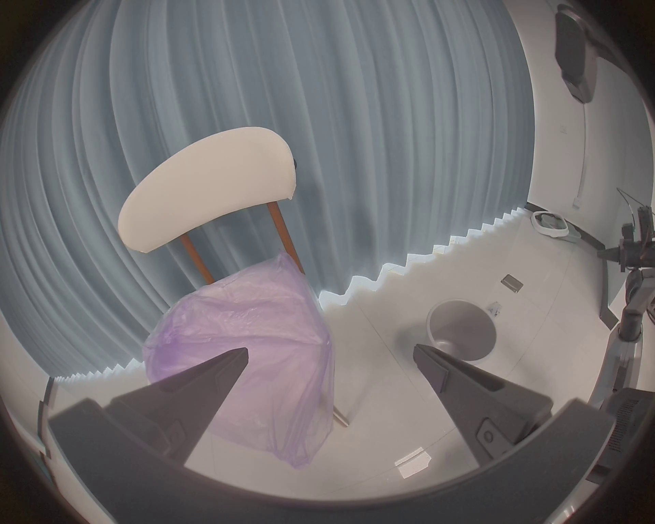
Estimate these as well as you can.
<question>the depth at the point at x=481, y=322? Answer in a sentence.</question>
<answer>The image puts the point at x=481, y=322 at a depth of 0.44 m.</answer>
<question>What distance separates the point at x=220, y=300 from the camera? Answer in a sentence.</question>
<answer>From the lens, the point at x=220, y=300 is about 0.35 m away.</answer>
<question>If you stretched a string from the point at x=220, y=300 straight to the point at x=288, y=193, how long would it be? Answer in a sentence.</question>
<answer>distance from the point at x=220, y=300 to the point at x=288, y=193 is roughly 0.27 m</answer>
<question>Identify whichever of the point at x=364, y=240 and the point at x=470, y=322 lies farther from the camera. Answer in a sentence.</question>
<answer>Between the point at x=364, y=240 and the point at x=470, y=322, the object deeper in the scene is the point at x=364, y=240.</answer>
